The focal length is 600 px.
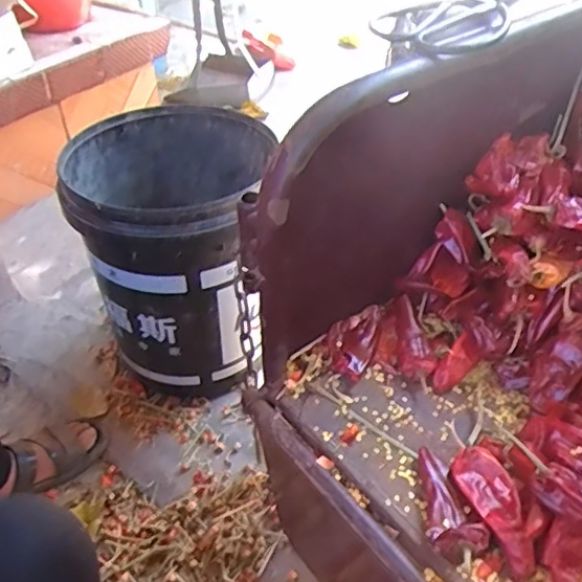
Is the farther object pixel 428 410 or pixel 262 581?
pixel 262 581

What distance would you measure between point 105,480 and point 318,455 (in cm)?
57.6

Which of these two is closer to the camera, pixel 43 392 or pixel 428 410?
pixel 428 410

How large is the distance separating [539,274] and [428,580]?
234mm

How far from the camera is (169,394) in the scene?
0.966 meters

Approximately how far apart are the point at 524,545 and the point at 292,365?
0.674 ft

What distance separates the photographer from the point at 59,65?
1219 mm

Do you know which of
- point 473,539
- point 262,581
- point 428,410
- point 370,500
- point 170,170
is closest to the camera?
point 473,539

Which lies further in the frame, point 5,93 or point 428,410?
point 5,93

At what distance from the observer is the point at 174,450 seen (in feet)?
3.013

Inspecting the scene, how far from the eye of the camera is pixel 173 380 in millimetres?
936

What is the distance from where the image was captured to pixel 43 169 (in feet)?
4.514

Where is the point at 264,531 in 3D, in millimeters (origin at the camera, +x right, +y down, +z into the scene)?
(-36, 323, 805)

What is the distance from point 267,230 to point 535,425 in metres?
0.226

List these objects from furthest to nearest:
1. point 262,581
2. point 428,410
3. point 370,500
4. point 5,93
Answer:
point 5,93
point 262,581
point 428,410
point 370,500

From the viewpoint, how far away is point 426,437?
43.4cm

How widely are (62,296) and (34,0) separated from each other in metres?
0.569

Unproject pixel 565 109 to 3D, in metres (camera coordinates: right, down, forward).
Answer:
(0.245, -0.162, 0.534)

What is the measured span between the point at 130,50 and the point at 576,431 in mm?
1288

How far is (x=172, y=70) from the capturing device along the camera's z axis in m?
1.897

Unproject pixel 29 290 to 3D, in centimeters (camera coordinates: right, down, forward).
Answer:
(-50.3, -0.1, 115.3)

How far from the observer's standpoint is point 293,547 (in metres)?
0.798

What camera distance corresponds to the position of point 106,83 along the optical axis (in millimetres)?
1342
